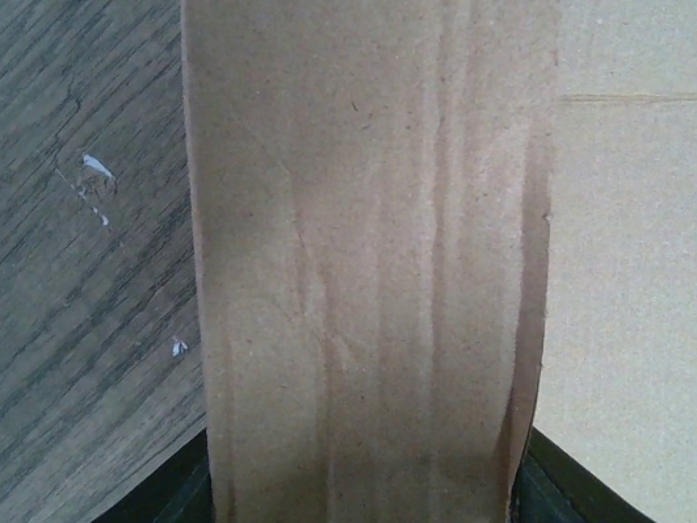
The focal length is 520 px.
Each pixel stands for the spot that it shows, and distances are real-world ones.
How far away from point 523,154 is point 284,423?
50mm

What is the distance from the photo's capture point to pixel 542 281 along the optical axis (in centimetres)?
7.2

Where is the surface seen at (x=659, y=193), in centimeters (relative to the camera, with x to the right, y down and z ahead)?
(9.8, -2.1, 15.8)

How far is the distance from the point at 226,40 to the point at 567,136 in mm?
124

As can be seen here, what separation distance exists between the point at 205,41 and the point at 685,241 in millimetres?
157

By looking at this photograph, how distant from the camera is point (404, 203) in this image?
0.070 meters

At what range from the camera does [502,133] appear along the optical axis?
69 mm

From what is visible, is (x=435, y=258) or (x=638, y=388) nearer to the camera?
(x=435, y=258)

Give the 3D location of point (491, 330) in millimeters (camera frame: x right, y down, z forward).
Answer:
(20, 10, 72)

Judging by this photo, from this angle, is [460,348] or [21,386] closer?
[460,348]

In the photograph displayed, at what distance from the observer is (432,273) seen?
0.234 ft

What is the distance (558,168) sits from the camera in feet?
0.520

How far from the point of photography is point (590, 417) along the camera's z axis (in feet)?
0.538

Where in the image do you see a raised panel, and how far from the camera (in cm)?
(360, 263), 7.1 cm

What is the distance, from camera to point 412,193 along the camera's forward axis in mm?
70

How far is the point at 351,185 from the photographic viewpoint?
69 mm

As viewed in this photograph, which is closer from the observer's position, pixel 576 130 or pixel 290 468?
pixel 290 468

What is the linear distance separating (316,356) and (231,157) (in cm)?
2.9
